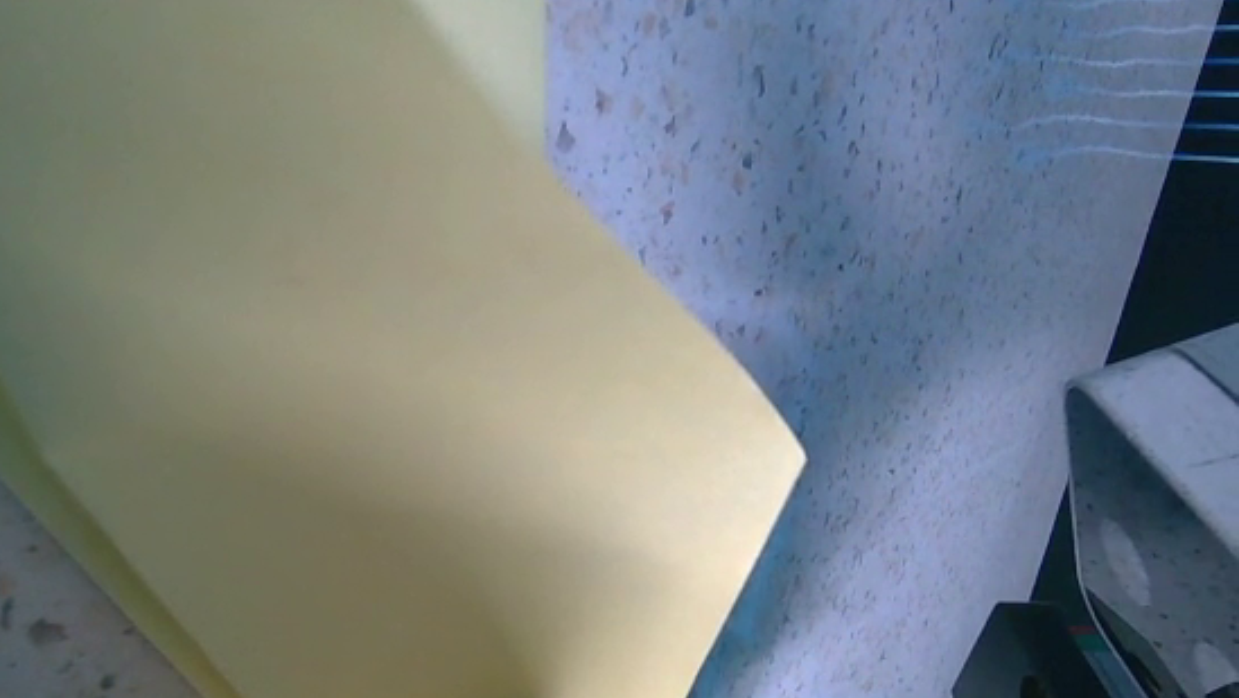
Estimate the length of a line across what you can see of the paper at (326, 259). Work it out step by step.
True size ≈ 5.1 cm
Edge pixels: (43, 520), (494, 106)
Size in pixels = sqrt((494 - 43)^2 + (520 - 106)^2) = 612 px
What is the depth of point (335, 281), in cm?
7.0
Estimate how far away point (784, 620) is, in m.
0.194
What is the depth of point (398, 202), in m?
0.072
